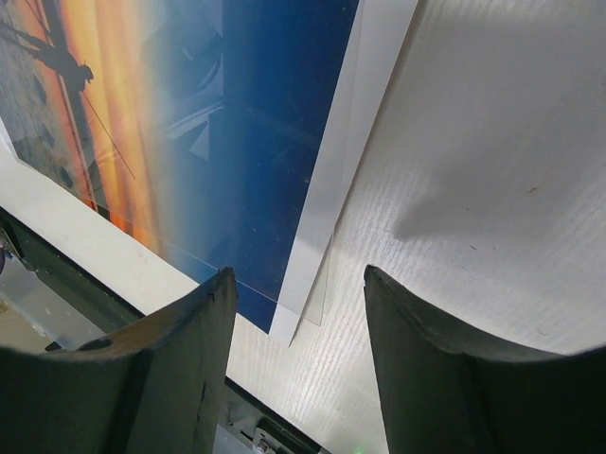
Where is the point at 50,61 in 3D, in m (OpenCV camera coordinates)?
(-0.143, -0.097, 0.207)

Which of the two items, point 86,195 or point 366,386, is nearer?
point 366,386

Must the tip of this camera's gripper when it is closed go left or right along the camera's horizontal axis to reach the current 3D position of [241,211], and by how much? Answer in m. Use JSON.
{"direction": "left", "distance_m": 0.031}

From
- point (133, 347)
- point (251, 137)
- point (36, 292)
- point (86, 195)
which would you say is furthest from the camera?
point (36, 292)

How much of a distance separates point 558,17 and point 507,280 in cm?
8.6

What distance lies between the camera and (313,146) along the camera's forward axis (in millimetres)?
145

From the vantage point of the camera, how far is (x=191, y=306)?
3.96 inches

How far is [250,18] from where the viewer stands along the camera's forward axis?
0.128 metres

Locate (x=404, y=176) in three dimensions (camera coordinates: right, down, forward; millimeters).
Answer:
(36, -20, 134)

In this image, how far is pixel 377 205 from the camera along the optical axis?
0.147 m

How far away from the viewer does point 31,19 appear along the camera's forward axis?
0.194m

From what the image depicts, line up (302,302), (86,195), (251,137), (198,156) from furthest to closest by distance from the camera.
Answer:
(86,195) → (302,302) → (198,156) → (251,137)

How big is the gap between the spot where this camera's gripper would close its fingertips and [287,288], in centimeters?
6.5

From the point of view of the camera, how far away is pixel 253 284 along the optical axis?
228 millimetres

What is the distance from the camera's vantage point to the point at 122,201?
0.258 meters

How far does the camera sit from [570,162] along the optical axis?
104mm

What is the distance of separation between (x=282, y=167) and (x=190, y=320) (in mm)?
87

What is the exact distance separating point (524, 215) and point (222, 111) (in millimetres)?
123

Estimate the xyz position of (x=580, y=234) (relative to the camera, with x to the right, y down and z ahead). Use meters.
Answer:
(0.086, 0.001, 0.113)

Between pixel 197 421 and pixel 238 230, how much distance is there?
0.122 metres

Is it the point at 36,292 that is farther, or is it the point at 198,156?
the point at 36,292

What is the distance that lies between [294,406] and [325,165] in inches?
9.53

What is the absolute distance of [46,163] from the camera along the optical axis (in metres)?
0.291

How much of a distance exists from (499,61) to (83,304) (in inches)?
21.77

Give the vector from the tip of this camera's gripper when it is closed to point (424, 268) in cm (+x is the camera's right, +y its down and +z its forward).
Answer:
(5.1, -0.3, 0.4)

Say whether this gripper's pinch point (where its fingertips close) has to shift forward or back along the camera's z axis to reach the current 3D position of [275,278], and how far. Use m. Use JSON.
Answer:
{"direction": "forward", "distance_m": 0.062}

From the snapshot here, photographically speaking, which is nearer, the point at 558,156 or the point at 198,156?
the point at 558,156
